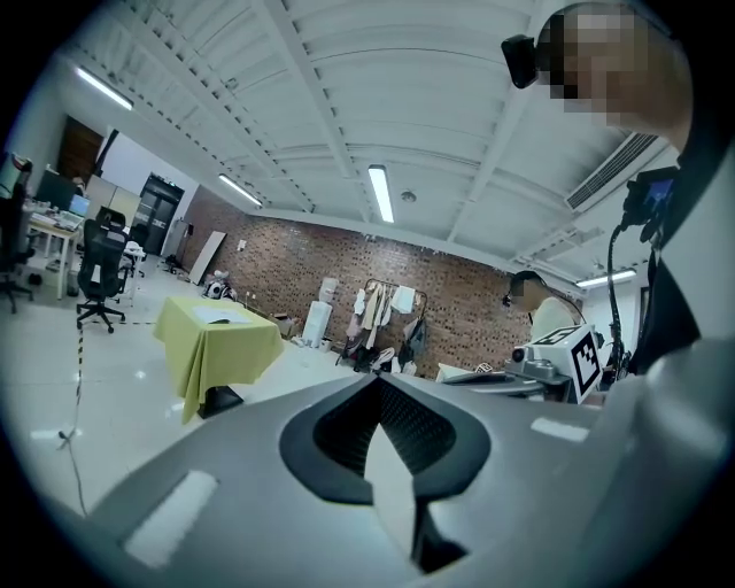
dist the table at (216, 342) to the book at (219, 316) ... 22cm
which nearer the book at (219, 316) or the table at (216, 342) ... The table
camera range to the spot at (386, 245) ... 336cm
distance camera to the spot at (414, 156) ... 175cm
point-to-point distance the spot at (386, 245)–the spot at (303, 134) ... 231cm
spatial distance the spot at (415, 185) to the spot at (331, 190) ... 165cm
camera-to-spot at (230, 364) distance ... 85cm
